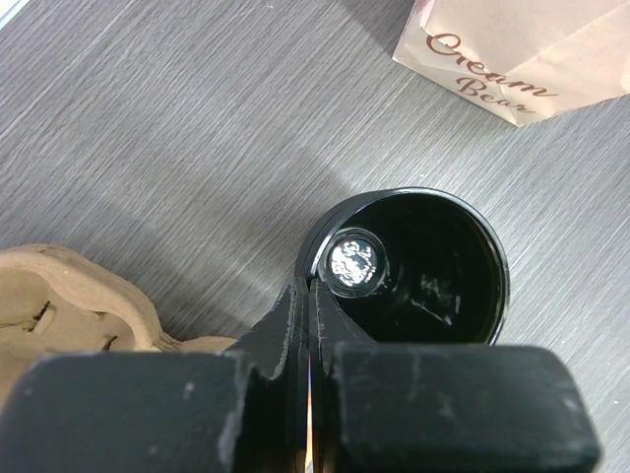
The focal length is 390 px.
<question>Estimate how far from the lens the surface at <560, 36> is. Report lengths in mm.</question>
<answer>That's 178 millimetres.</answer>
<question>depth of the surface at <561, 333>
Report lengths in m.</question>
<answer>It's roughly 0.318 metres from the lens.</answer>
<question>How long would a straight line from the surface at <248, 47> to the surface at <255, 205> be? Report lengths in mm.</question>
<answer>About 107 millimetres apart.</answer>
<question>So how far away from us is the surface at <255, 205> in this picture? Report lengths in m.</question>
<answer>It's about 0.273 metres away.</answer>
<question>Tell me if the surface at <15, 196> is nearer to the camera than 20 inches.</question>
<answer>yes</answer>
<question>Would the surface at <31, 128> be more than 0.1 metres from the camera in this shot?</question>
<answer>yes</answer>
